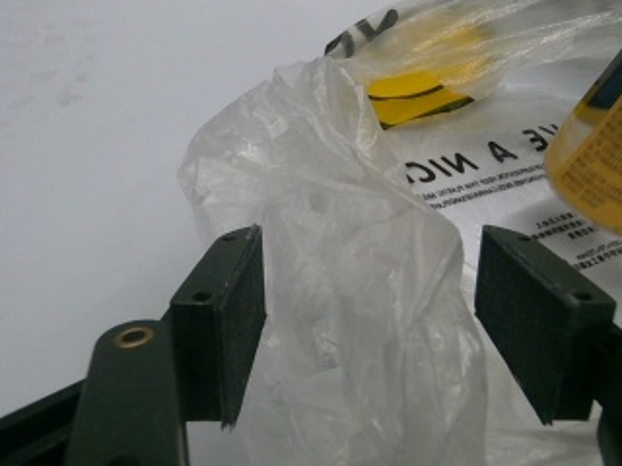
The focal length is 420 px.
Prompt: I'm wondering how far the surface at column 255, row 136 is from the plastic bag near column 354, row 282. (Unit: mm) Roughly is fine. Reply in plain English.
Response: Best guess: 79 mm.

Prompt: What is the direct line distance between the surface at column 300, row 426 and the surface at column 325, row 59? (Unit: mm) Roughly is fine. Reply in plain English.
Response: Somewhere around 154 mm.

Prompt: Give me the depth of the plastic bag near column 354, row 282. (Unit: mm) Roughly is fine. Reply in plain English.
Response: 159 mm or so.

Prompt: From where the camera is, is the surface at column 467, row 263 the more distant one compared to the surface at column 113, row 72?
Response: No

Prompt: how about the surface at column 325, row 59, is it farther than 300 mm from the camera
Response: No

